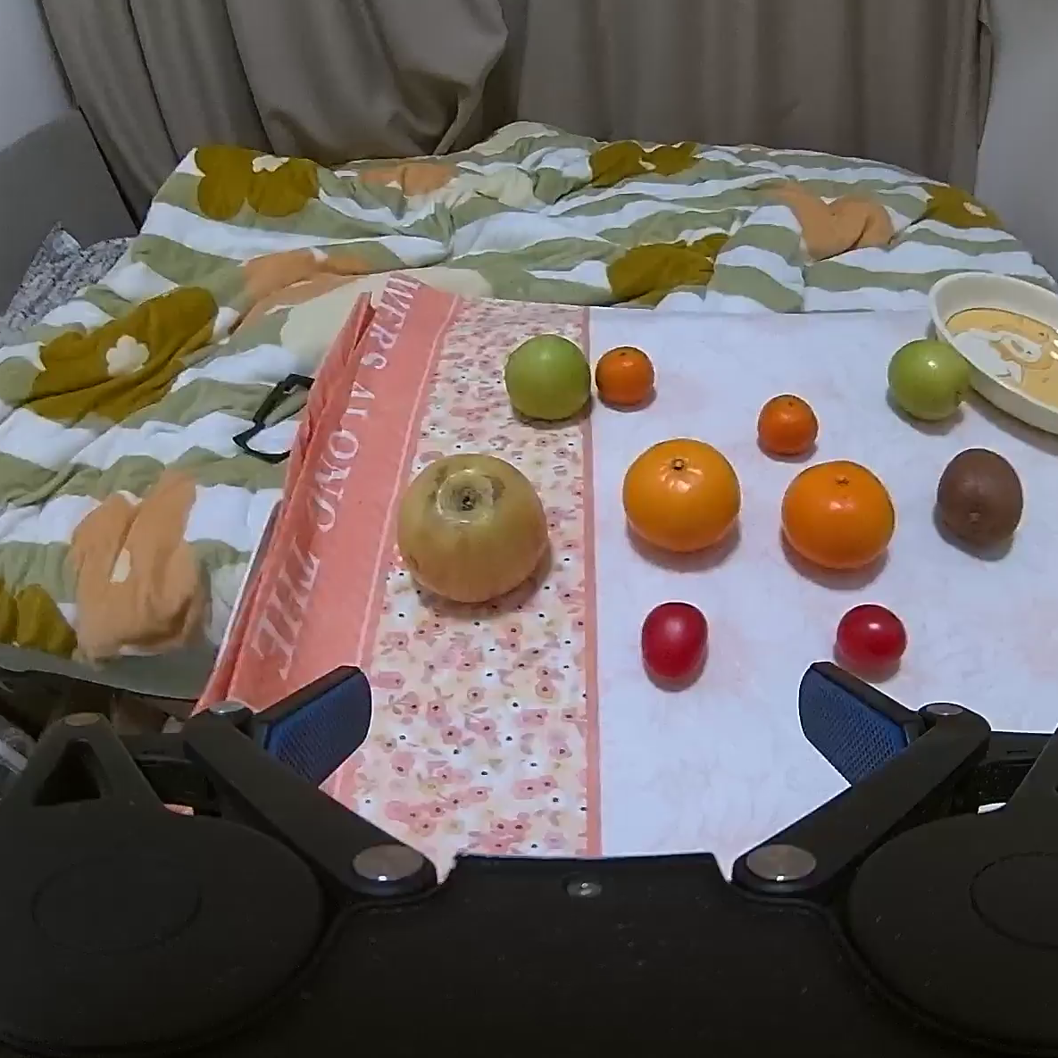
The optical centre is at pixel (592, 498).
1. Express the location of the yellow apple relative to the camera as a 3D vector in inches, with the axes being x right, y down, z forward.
(-1.9, 0.3, 11.5)
